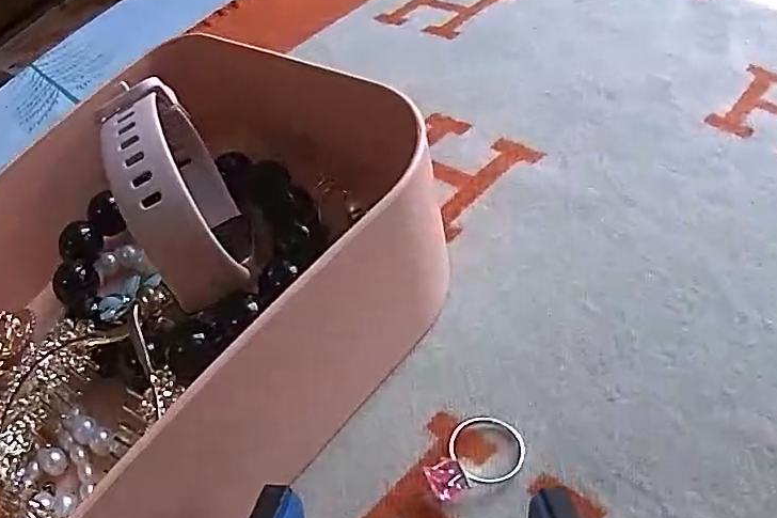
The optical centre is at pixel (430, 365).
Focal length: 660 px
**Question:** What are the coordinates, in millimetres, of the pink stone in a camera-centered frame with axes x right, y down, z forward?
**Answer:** 14, 30, 145

